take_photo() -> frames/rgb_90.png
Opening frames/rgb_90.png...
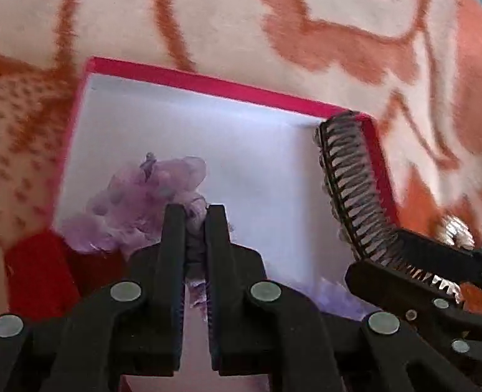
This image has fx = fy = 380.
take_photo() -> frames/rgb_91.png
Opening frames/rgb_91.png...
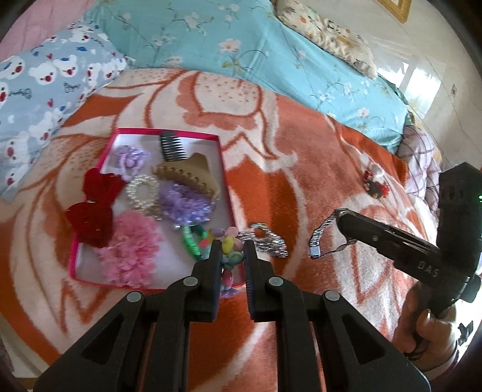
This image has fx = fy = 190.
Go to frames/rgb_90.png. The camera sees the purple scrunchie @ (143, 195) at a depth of 137 mm.
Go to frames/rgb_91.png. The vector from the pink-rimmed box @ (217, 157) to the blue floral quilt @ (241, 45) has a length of 384 mm.
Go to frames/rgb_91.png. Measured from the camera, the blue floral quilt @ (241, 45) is 413 mm away.
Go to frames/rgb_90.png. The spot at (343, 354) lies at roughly 75 mm from the camera.
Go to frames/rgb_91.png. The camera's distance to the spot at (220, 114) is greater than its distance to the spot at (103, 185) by 222 mm.
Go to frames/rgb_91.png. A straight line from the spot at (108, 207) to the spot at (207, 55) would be 507 mm long.
